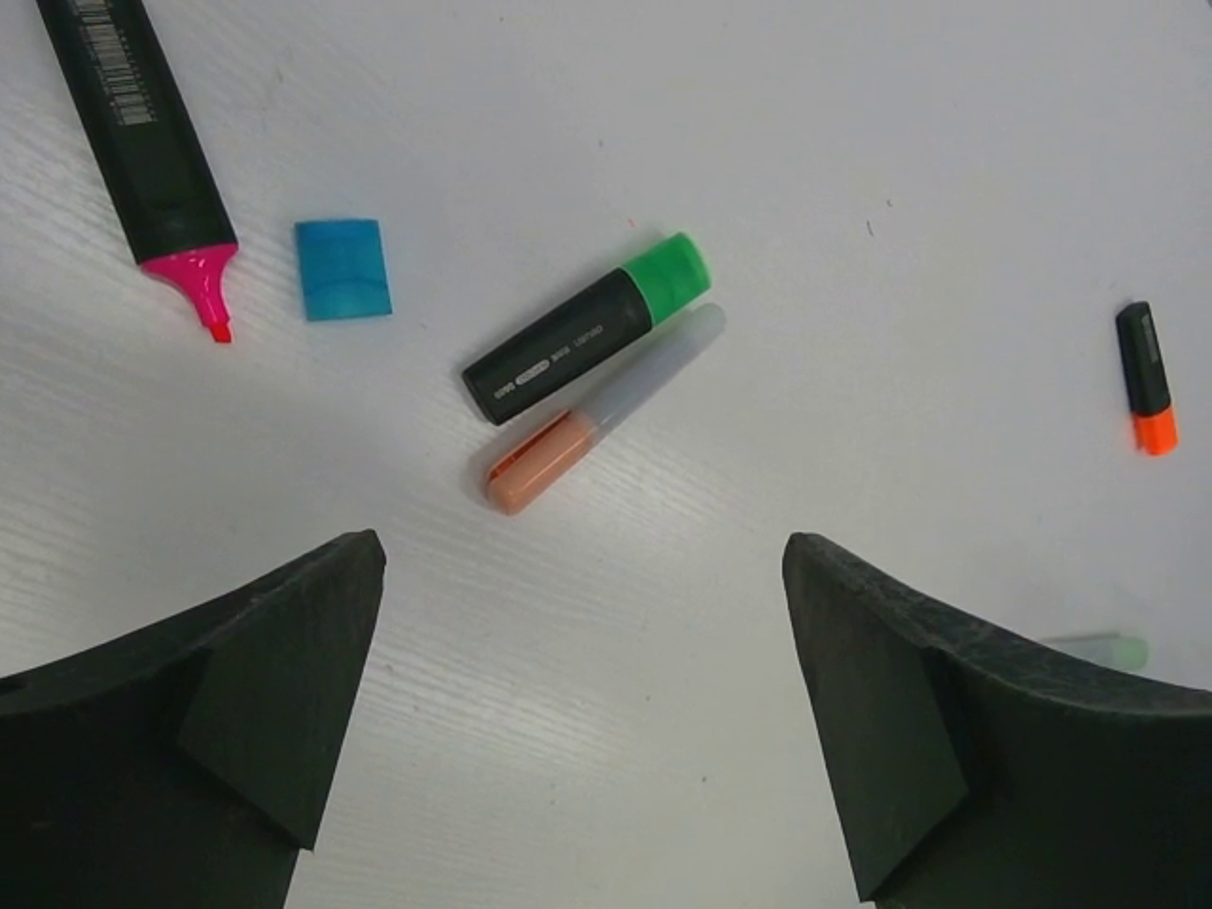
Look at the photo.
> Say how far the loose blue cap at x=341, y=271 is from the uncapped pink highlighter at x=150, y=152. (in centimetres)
5.7 centimetres
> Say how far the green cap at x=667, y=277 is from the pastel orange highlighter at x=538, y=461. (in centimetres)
8.7 centimetres
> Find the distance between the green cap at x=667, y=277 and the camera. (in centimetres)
28.3 centimetres
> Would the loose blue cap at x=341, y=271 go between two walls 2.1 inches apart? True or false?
true
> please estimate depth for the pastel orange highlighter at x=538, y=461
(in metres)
0.265 metres
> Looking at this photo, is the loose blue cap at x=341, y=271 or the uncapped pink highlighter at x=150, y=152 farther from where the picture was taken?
the loose blue cap
